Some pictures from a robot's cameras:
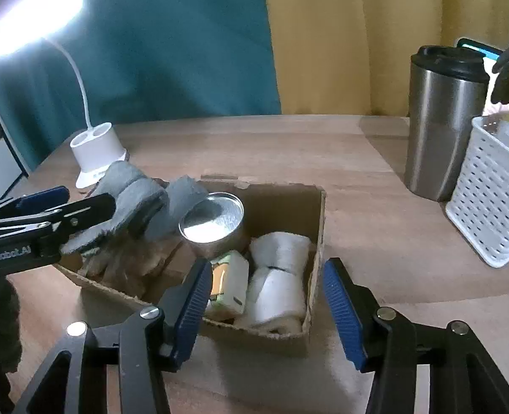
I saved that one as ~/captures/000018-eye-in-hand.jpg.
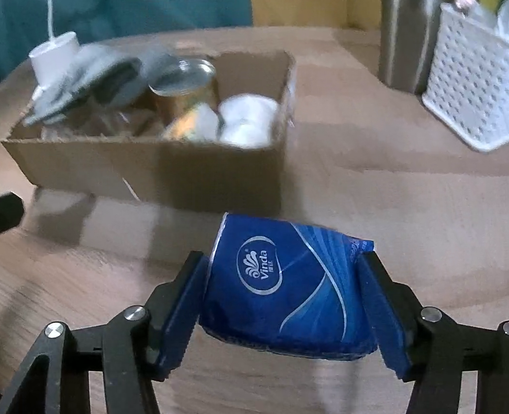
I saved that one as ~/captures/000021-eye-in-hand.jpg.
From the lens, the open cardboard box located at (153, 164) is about 0.18 metres away.
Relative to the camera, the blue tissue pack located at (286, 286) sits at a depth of 0.11 metres.
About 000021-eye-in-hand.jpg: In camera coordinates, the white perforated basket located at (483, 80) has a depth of 0.18 metres.
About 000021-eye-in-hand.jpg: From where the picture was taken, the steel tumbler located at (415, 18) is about 0.22 metres away.
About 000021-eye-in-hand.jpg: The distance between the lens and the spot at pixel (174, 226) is 0.21 metres.
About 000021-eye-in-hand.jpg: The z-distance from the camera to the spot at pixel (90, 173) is 0.20 metres.
